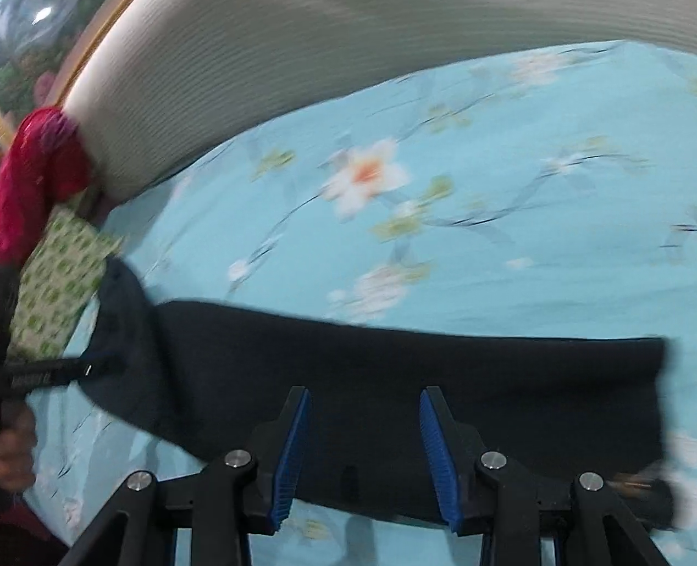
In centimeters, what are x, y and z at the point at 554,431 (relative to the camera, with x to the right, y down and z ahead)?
(10.7, 7.6, 14.0)

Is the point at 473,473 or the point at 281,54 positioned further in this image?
the point at 281,54

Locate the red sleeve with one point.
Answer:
(32,183)

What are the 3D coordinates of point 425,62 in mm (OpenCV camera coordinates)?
(91, -276, 349)

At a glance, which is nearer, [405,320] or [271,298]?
[405,320]

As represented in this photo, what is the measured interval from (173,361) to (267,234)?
16.7 centimetres

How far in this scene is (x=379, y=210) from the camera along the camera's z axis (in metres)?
0.308

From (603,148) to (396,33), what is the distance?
10.63 inches

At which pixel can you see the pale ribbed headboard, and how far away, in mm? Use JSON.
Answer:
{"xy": [367, 28], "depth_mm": 328}

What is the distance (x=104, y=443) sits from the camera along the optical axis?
0.937 feet

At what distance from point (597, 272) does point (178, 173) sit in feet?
2.105

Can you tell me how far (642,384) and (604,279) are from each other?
2.90 inches

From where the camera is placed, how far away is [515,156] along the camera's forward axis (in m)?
0.255

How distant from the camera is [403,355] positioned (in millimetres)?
207

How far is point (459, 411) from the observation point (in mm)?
172

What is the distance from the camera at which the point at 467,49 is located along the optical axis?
322 mm

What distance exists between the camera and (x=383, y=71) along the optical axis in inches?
14.54

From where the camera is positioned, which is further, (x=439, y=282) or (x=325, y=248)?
(x=325, y=248)

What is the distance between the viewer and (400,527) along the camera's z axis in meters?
0.157
